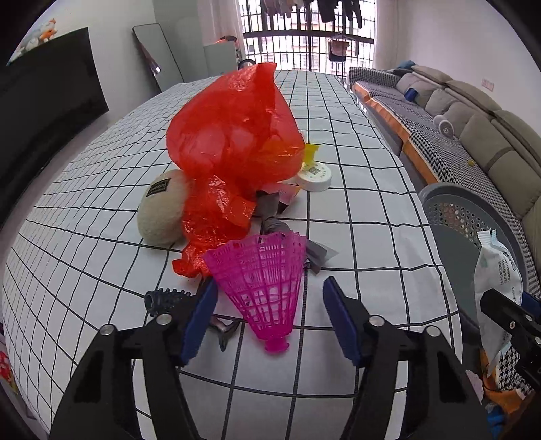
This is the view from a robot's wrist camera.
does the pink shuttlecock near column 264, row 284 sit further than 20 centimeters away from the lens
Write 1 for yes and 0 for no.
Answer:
0
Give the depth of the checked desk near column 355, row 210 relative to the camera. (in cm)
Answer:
Roughly 18.3 centimeters.
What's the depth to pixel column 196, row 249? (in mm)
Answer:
Roughly 133 millimeters.
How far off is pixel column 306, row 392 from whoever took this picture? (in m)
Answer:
Roughly 0.094 meters.
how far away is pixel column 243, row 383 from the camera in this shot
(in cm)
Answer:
Roughly 10.0 centimeters.
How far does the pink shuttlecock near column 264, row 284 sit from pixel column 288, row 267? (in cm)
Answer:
Roughly 1.5 centimeters.
